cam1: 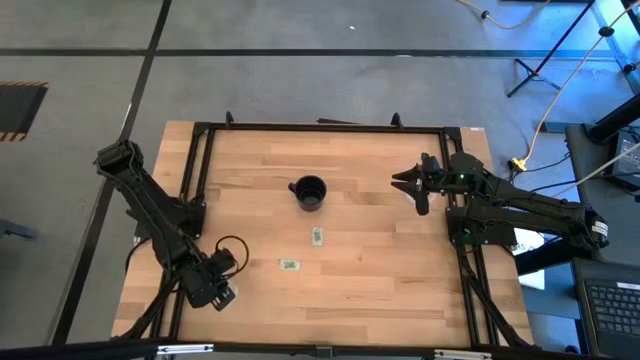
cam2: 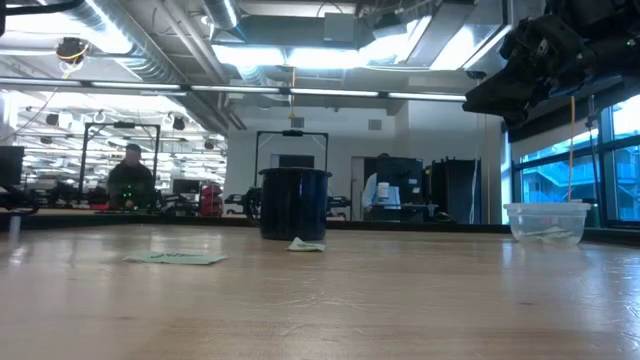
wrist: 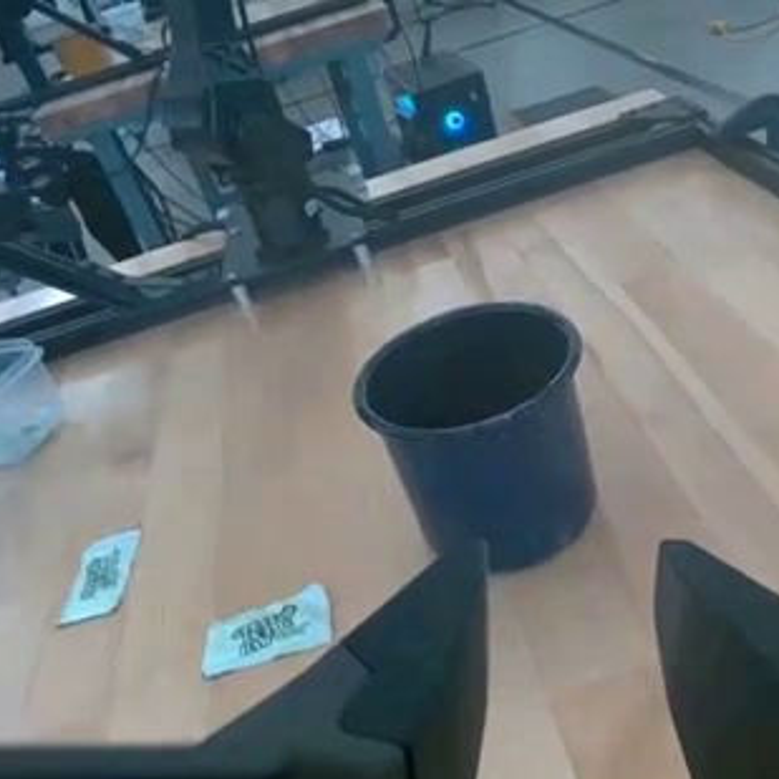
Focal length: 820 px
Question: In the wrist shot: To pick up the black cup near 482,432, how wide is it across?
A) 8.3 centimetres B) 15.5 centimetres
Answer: A

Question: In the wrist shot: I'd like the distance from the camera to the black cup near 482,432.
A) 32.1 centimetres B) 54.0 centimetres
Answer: A

